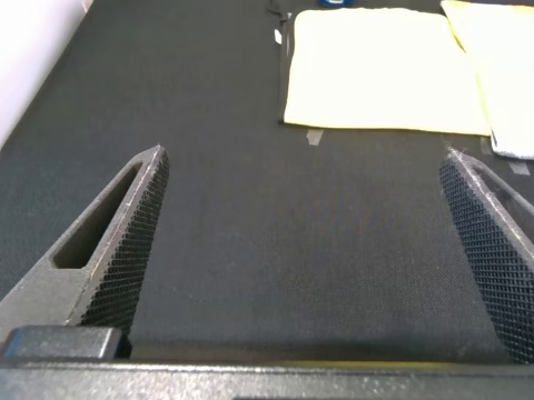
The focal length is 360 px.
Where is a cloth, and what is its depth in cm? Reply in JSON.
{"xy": [382, 76], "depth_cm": 50.0}
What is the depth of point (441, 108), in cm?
46.4
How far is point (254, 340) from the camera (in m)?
0.283
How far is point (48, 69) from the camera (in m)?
0.503
